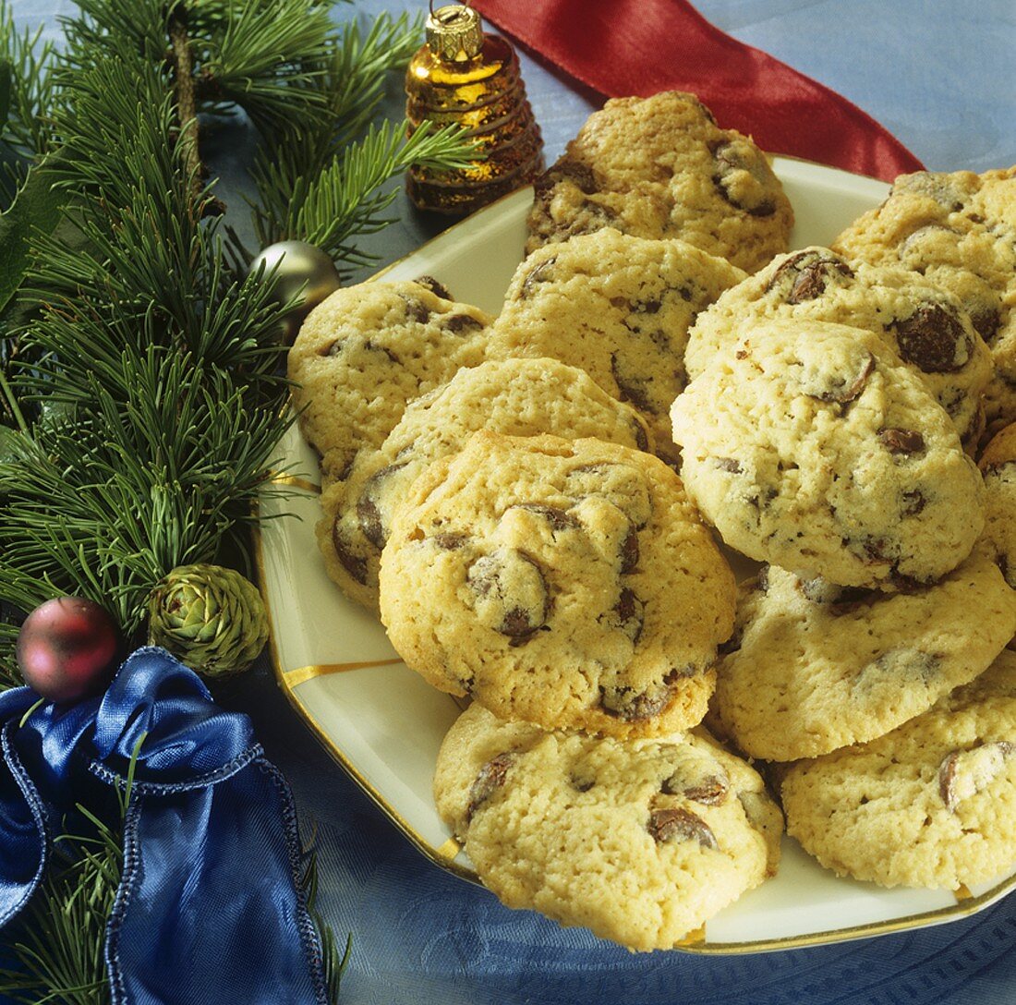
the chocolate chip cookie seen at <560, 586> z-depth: 0.383 m
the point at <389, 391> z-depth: 0.444 m
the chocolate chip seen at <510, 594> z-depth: 0.380 m
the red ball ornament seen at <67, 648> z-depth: 0.399 m
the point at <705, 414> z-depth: 0.394 m
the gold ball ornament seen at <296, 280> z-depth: 0.466 m
